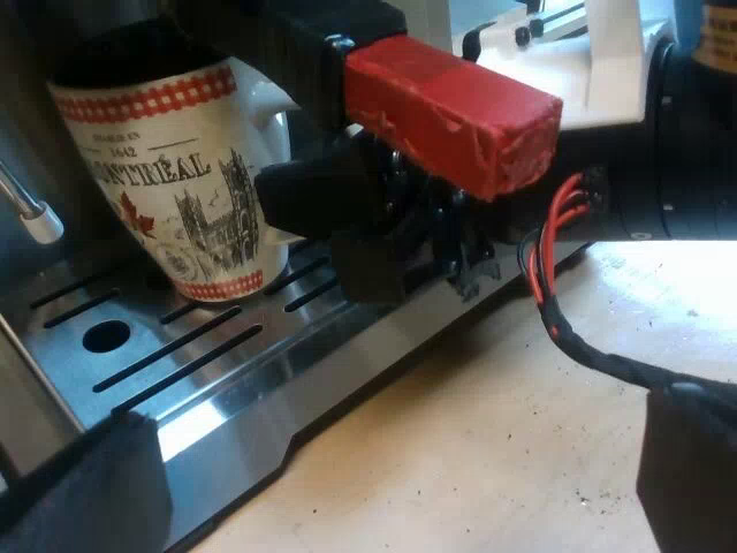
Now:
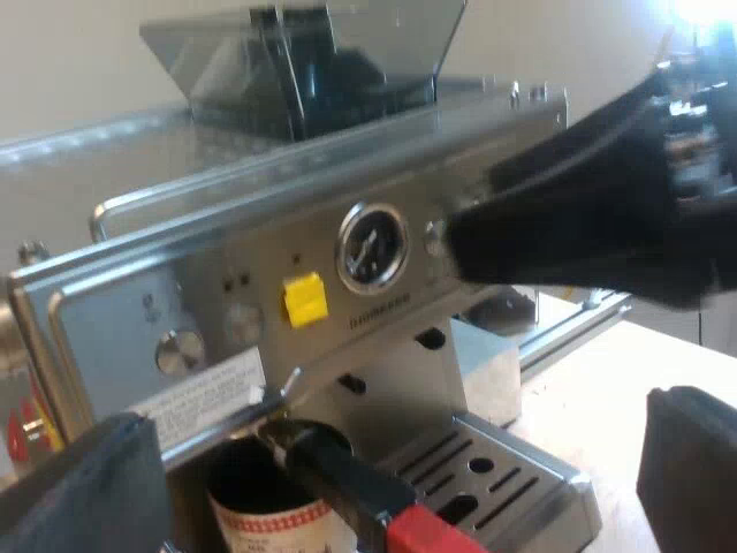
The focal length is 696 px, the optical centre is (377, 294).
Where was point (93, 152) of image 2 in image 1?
out of view
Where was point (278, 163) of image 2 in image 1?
out of view
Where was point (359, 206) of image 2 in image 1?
out of view
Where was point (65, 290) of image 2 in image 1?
out of view
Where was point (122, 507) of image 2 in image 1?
on the gripper
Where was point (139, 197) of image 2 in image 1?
out of view
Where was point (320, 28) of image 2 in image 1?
out of view
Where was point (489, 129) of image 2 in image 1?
out of view
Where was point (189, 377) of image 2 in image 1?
out of view
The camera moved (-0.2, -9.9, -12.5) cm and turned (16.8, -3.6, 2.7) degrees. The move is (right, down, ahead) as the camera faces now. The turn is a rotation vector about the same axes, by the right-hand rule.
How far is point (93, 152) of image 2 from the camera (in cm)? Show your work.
Same point in image 1: out of view, so can't triangulate
Depth by eye ~ 43.0 cm
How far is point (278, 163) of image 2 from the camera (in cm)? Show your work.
Same point in image 1: out of view, so can't triangulate
Depth by eye ~ 32.2 cm
